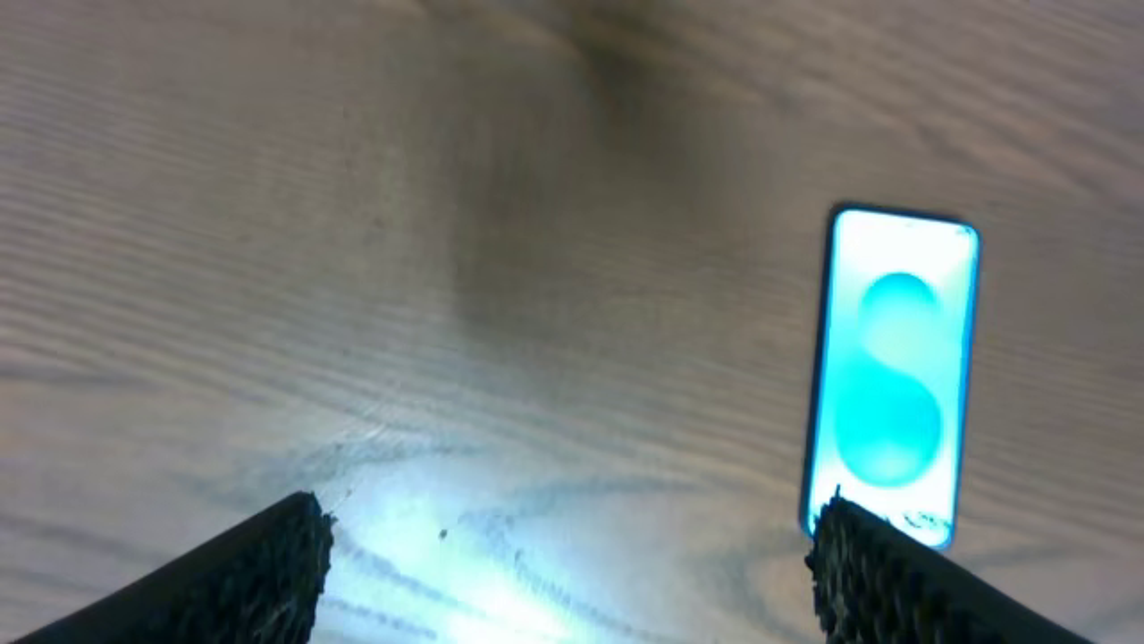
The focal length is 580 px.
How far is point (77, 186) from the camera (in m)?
0.24
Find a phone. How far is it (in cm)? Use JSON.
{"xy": [900, 262], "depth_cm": 27.5}
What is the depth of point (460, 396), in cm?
25.7
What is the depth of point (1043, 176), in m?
0.29
